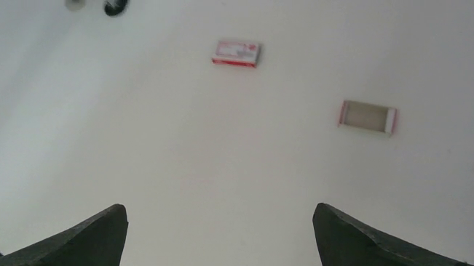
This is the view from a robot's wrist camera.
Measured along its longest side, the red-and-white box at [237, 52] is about 2.6 inches.
